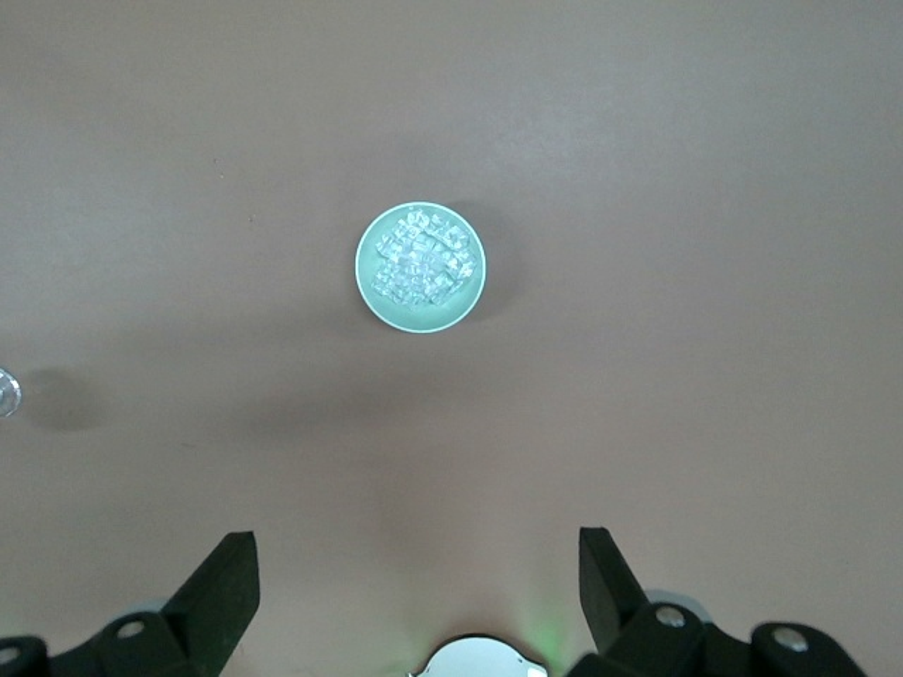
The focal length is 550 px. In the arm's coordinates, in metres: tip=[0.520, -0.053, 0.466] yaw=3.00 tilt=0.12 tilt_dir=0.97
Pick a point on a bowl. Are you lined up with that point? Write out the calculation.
Bowl: at (371, 291)
Going straight down, the gripper lands at: (462, 308)
Gap right in the image ~ -0.097 m
Gap up in the image ~ 0.016 m
Image right, in the arm's axes = (cos(yaw), sin(yaw)) = (cos(3.00), sin(3.00)) = (-0.990, 0.141)
Image up, in the arm's axes = (-sin(yaw), cos(yaw)) = (-0.141, -0.990)
Move = gap right * image right + gap up * image up = -0.097 * (-0.990, 0.141) + 0.016 * (-0.141, -0.990) = (0.094, -0.030) m
Goal = tip + move = (0.520, -0.053) + (0.094, -0.030) = (0.614, -0.083) m
Distance to move = sqrt(0.094**2 + (-0.030)**2) = 0.099 m
Lined up (within 0.02 m)? 0.099 >= 0.02, so no
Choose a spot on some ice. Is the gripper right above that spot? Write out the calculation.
Ice: at (419, 263)
Going straight down, the gripper lands at: (462, 308)
Gap right in the image ~ -0.046 m
Gap up in the image ~ 0.045 m
Image right, in the arm's axes = (cos(yaw), sin(yaw)) = (cos(3.00), sin(3.00)) = (-0.990, 0.141)
Image up, in the arm's axes = (-sin(yaw), cos(yaw)) = (-0.141, -0.990)
Move = gap right * image right + gap up * image up = -0.046 * (-0.990, 0.141) + 0.045 * (-0.141, -0.990) = (0.039, -0.051) m
Goal = tip + move = (0.520, -0.053) + (0.039, -0.051) = (0.559, -0.104) m
Distance to move = sqrt(0.039**2 + (-0.051)**2) = 0.064 m
Lined up (within 0.02 m)? 0.064 >= 0.02, so no
